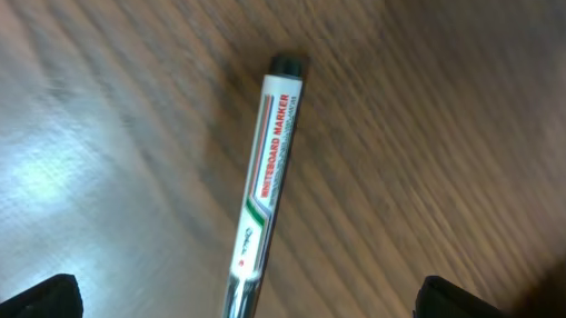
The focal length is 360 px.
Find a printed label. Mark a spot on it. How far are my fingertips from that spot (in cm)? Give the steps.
Where the fingertips would meet: at (241, 296), depth ≈ 9.5 cm
Printed label: at (280, 88), depth ≈ 14.4 cm
Ahead = object depth − fingertip depth = 14.4 − 9.5 = 4.9 cm
Right of the fingertips ≈ 1.5 cm
Down from the fingertips ≈ -6.6 cm
Total distance = √(ahead² + right² + down²) = √(4.9² + 1.5² + (-6.6)²) = 8.4 cm
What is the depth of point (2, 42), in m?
0.146
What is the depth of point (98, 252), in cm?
17.2
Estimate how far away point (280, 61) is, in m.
0.148
